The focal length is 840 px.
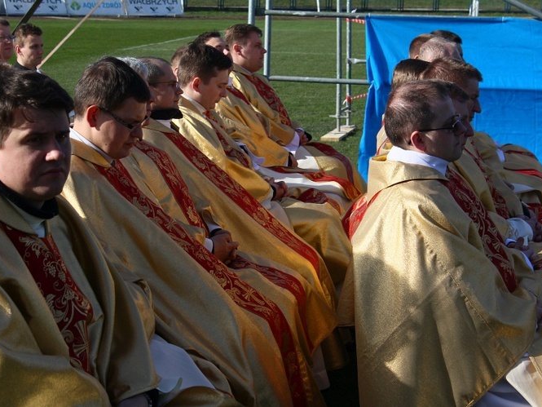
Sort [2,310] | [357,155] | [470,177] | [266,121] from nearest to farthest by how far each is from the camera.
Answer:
[2,310] → [470,177] → [266,121] → [357,155]

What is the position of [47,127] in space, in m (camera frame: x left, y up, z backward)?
(0.72, 0.24, -2.68)

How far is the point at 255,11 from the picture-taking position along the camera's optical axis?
819 cm

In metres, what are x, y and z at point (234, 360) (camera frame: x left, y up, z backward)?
(0.15, -0.65, -3.46)

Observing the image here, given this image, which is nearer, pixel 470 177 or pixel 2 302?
pixel 2 302

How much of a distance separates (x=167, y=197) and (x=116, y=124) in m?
0.74

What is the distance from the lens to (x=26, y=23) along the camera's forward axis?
776 centimetres

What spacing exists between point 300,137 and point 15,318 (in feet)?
16.9

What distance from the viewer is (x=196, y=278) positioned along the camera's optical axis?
11.9 ft

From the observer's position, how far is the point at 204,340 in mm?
3487

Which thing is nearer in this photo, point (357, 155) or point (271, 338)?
point (271, 338)

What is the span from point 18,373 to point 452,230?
189cm

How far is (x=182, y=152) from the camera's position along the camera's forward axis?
4.84 metres

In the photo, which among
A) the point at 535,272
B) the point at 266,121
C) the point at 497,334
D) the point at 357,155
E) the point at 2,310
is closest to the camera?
the point at 2,310

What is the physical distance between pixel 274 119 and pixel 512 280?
396 cm

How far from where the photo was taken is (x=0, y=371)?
2473 millimetres

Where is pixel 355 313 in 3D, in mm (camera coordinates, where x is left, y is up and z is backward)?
(-369, -479, -3644)

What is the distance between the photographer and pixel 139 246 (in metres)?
3.59

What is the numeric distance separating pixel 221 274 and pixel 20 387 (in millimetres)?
1466

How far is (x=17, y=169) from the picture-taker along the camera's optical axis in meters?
2.66

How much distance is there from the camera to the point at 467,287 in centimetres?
346

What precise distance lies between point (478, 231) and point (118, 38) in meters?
25.3

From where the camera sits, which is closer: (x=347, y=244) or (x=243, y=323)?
(x=243, y=323)
